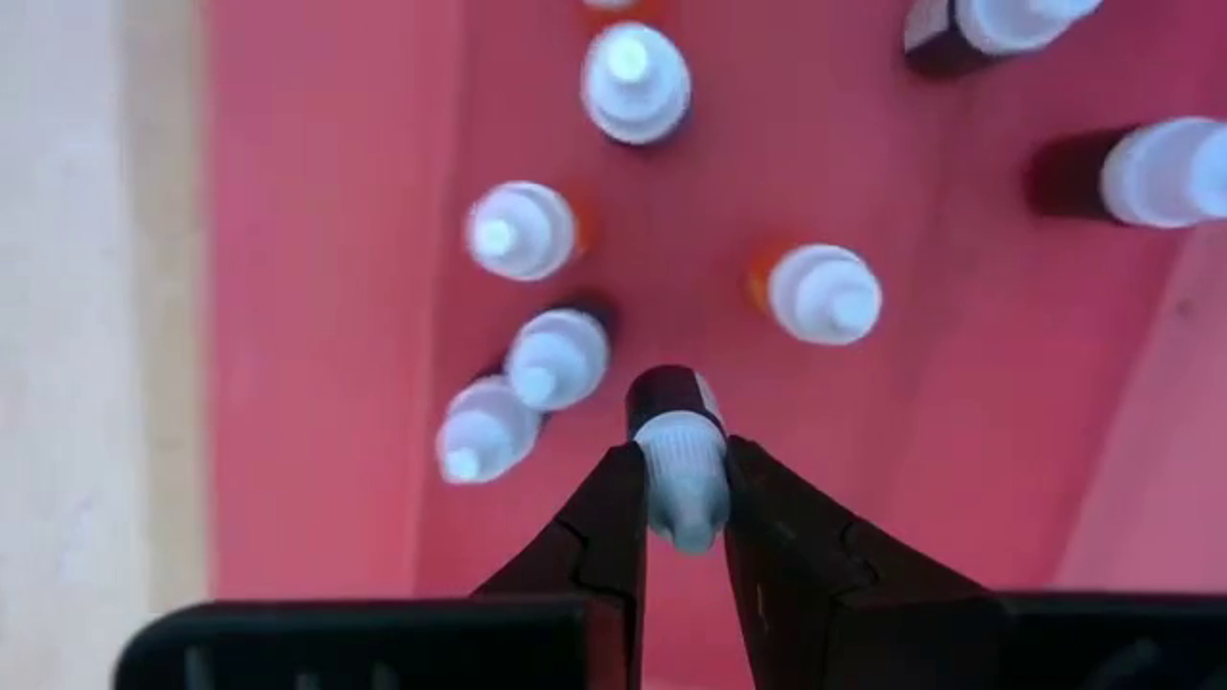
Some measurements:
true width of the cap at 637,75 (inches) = 0.7
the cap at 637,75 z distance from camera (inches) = 3.7
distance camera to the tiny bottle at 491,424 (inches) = 4.6
